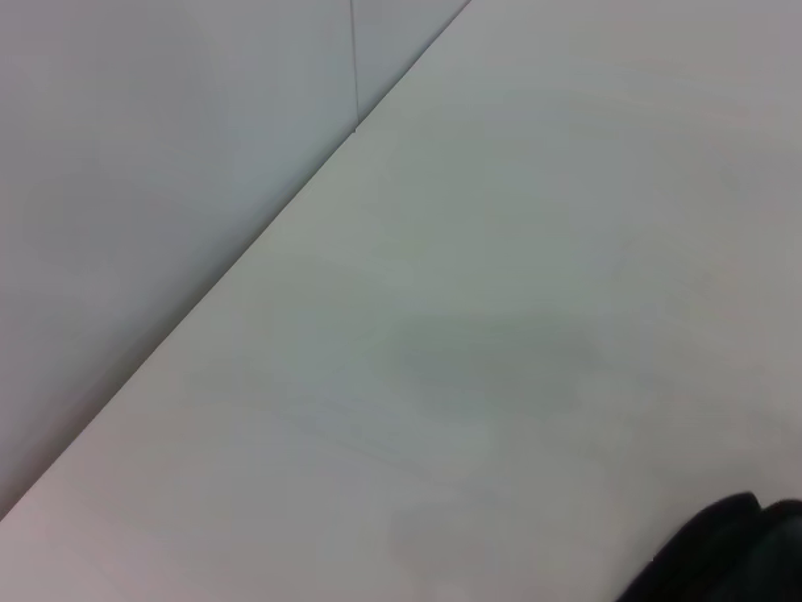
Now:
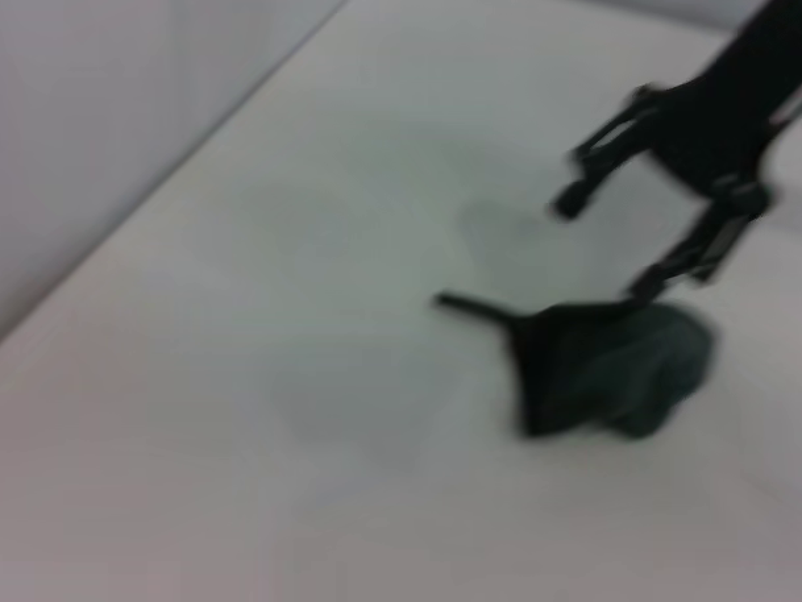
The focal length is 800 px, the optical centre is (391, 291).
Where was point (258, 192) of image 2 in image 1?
[448, 147]
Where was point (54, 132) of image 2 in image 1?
[269, 92]
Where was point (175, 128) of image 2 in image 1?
[369, 87]
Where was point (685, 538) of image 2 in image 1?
out of view
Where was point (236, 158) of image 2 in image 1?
[425, 114]
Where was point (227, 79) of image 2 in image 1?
[415, 37]
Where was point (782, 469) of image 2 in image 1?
out of view
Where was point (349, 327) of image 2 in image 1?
[545, 278]
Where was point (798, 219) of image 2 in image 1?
out of view
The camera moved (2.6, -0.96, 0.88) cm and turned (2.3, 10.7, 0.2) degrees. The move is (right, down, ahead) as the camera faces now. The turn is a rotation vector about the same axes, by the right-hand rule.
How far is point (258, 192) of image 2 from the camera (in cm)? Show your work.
In image 1: (448, 147)
Lens distortion: small
Without the rotation = (448, 147) rotated by (-2.3, -10.7, -0.2) degrees = (298, 180)
Shift in x = 298 - 258 = 40 px
Pixels from centre = 298 - 391 = -93 px
Depth = (focal length * move right - pixels from centre * move ahead) / shift = (800 * 2.6 - (-93) * 0.88) / 40 = (2080 - (-81.84)) / 40 = 2161.84 / 40 = 54.0 cm
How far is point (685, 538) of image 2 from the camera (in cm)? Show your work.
In image 1: out of view, so can't triangulate
Estimated depth ~ 39.8 cm
